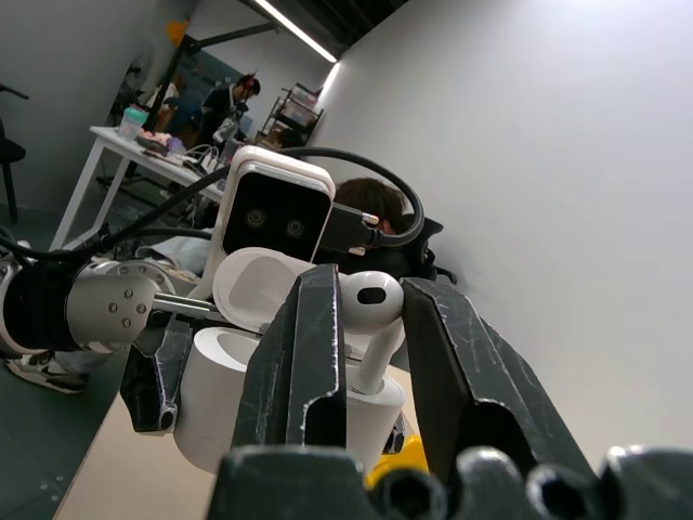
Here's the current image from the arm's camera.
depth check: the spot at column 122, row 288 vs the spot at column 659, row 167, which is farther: The spot at column 659, row 167.
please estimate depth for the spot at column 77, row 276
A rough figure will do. Somewhere near 255 mm.
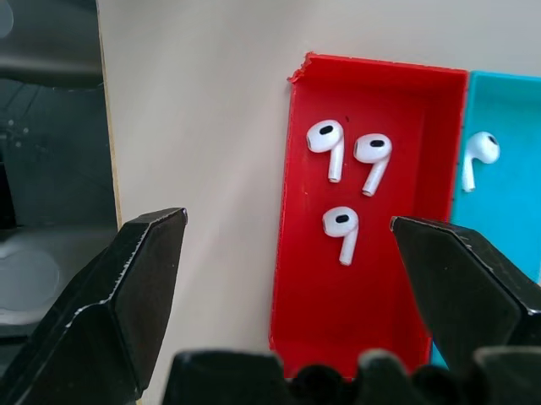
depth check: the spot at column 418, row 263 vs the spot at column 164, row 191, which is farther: The spot at column 164, row 191.
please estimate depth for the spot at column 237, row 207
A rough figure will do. Somewhere near 180 mm.
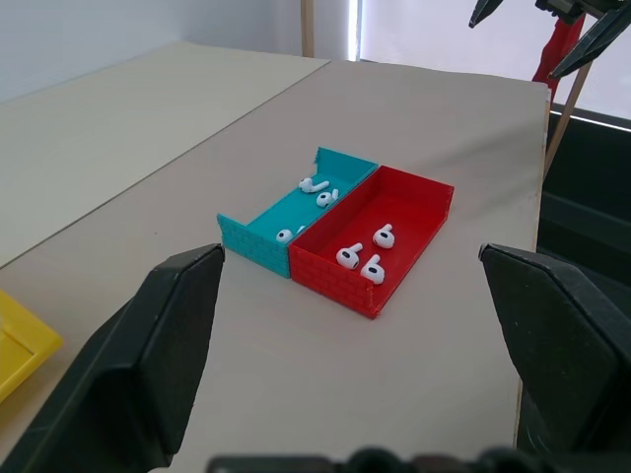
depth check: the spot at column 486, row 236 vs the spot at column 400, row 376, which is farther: The spot at column 486, row 236.
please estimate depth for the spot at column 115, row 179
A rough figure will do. Somewhere near 427 mm.
